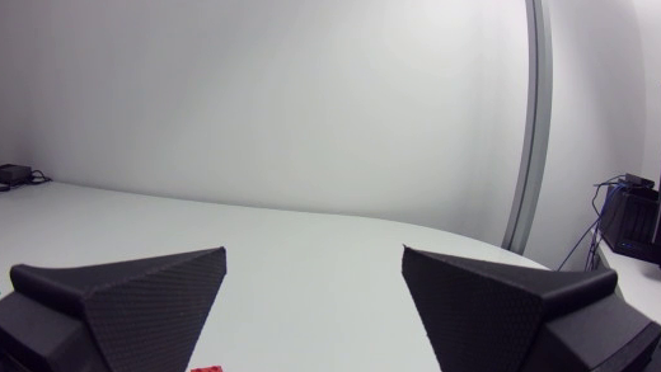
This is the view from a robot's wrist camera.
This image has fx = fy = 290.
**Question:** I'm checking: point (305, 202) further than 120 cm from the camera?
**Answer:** No.

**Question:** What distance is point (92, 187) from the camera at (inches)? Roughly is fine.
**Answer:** 29 in.

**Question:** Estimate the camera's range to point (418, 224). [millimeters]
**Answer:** 850 mm.

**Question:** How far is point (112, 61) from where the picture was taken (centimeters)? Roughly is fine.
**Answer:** 66 cm.

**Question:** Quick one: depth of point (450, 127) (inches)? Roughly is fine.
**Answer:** 31 in.

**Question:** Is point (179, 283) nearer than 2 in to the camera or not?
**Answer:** No.

